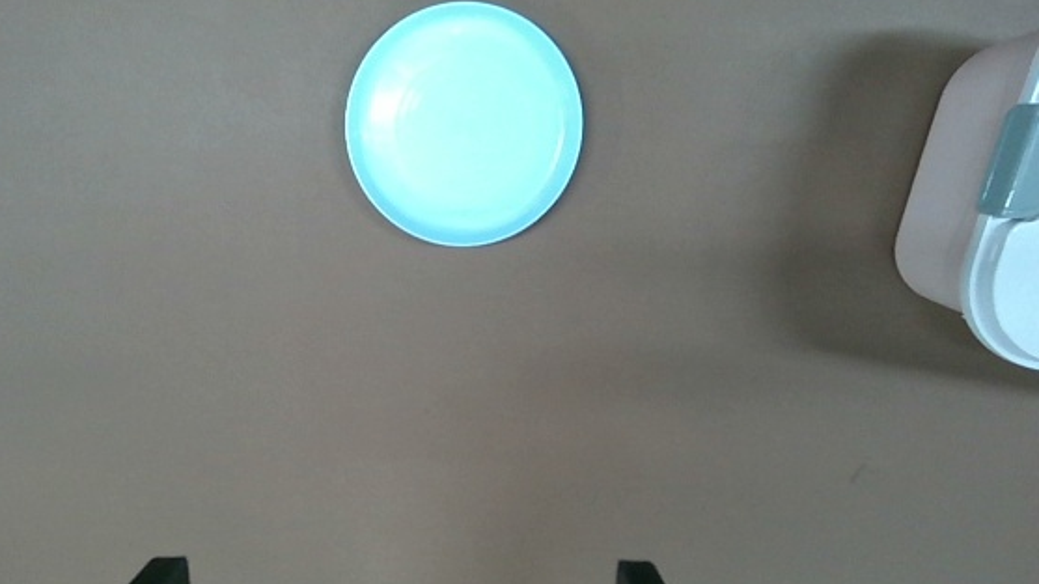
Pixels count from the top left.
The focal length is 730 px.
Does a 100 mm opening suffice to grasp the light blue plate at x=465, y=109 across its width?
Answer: No.
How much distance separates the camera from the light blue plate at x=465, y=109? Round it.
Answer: 22 in.
